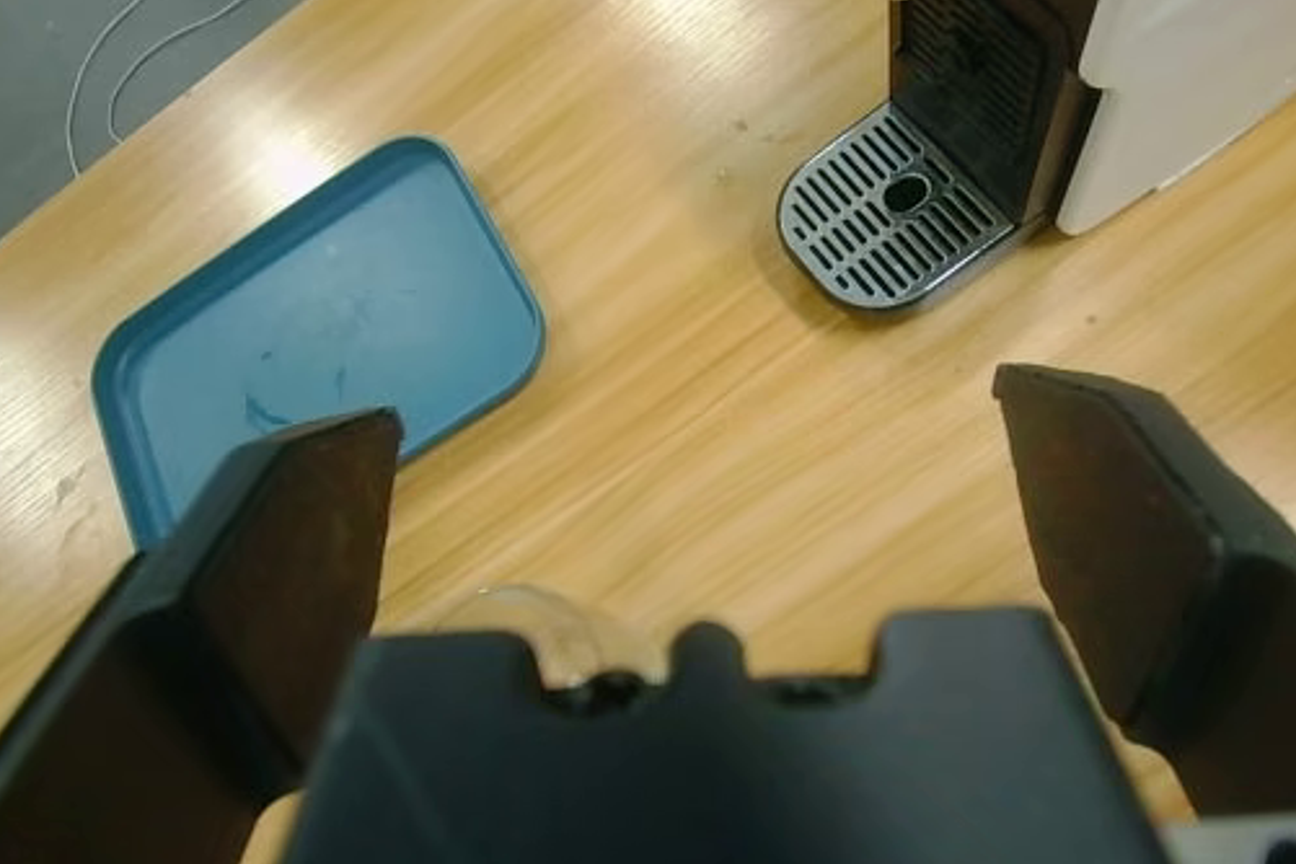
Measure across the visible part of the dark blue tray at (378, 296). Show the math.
Real size ≈ 24.0 cm
Edges: (114, 471), (500, 239)
Apparent size = sqrt((500 - 114)^2 + (471 - 239)^2) = 450 px
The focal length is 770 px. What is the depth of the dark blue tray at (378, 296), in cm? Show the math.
Distance from the camera = focal length * real size / apparent size = 770 * 24.0 / 450 = 41.1 cm
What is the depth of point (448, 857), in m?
0.045
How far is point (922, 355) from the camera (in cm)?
33.2
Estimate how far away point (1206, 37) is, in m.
0.233
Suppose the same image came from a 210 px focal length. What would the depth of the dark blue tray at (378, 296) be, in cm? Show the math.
Distance from the camera = focal length * real size / apparent size = 210 * 24.0 / 450 = 11.2 cm
